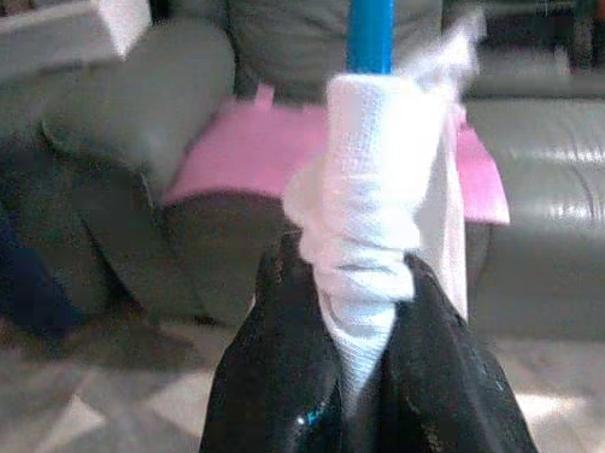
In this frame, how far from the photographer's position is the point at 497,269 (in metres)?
0.81

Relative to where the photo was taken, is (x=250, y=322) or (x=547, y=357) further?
(x=547, y=357)

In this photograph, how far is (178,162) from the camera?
0.83 m

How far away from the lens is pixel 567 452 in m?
0.87

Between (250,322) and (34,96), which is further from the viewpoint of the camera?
(34,96)

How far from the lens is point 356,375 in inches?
2.51

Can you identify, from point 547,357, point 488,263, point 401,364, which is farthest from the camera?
point 547,357

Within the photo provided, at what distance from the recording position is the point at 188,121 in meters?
0.89

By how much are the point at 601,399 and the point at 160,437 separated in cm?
84.0

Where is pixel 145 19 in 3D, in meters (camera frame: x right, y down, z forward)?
(-0.344, -0.452, 1.074)

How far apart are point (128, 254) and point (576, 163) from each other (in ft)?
2.80

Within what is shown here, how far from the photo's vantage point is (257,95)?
1.02 meters

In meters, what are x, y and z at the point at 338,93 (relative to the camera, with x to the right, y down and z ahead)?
(0.005, -0.018, 0.066)

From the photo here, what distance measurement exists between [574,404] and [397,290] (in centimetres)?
105.9

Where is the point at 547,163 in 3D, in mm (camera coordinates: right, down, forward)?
(450, -116, 894)

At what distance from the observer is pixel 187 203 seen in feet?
2.58

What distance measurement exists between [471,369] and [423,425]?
1.0 cm

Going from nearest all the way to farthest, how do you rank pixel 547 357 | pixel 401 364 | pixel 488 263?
pixel 401 364, pixel 488 263, pixel 547 357

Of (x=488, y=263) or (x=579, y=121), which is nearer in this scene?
(x=488, y=263)

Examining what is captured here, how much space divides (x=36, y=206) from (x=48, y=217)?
0.03m

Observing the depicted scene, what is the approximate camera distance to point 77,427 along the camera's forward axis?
0.91 metres

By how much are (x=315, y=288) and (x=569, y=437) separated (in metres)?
1.02

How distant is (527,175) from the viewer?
85.1 cm
